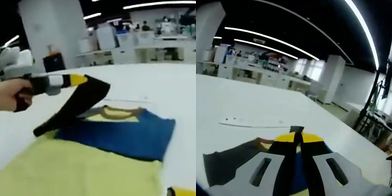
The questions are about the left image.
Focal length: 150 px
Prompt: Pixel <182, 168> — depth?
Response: 22.8 cm

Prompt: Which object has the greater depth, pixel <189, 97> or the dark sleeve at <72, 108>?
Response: pixel <189, 97>

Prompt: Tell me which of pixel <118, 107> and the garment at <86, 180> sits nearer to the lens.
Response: the garment at <86, 180>

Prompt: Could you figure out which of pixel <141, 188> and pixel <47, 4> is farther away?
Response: pixel <47, 4>

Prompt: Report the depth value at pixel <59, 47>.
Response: 284.4 cm

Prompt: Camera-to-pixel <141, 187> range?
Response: 21.3 cm

